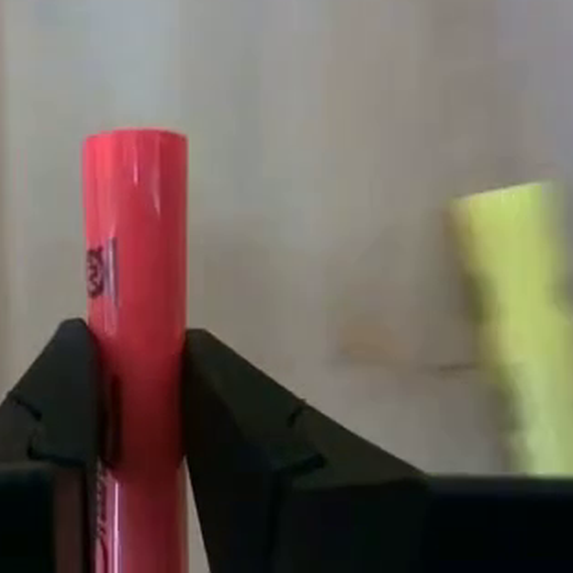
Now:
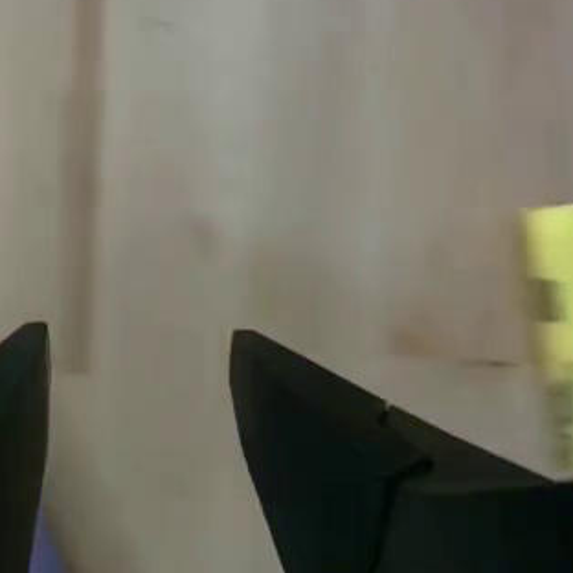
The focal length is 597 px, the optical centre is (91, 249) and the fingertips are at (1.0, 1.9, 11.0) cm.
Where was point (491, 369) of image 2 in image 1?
[440, 377]
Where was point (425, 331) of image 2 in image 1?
[371, 337]
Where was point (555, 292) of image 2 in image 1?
[492, 287]
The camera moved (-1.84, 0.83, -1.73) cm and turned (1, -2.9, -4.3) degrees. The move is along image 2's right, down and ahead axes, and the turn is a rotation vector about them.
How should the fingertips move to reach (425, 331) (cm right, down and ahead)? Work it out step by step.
Match in image 1: (371, 337)
Lens distortion: small
Without the rotation = (371, 337) rotated by (-1, 2.9, 4.3) degrees = (402, 373)
Parallax in y = 373 - 331 = 42 px
Pixels from centre = 373 - 249 = 124 px
Depth = (focal length * move down - pixels from centre * move ahead) / parallax = (597 * 0.83 - 124 * (-1.73)) / 42 = (495.51 - (-214.52)) / 42 = 710.03 / 42 = 16.9 cm
Right of the camera = (x - centre x) * depth / focal length = (425 - 91) * 16.9 / 597 = 9.5 cm
Down from the camera = (y - centre y) * depth / focal length = (331 - 249) * 16.9 / 597 = 2.3 cm
Offset = (right, down, depth) - fingertips = (9.5, 2.3, 16.9) - (1.0, 1.9, 11.0) = (8.5, 0.4, 5.9) cm
Between the fingers? no
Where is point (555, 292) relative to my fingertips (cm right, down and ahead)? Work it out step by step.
Match in image 1: (492, 287)
Lens distortion: small
Without the rotation = (492, 287) rotated by (-1, 2.9, 4.3) degrees = (534, 331)
Parallax in y = 331 - 292 = 39 px
Pixels from centre = 331 - 249 = 82 px
Depth = (focal length * move down - pixels from centre * move ahead) / parallax = (597 * 0.83 - 82 * (-1.73)) / 39 = (495.51 - (-141.86)) / 39 = 637.37 / 39 = 16.3 cm
Right of the camera ~ 12.8 cm
Down from the camera ~ 1.2 cm
Offset = (right, down, depth) - fingertips = (12.8, 1.2, 16.3) - (1.0, 1.9, 11.0) = (11.8, -0.7, 5.3) cm
Between the fingers? no
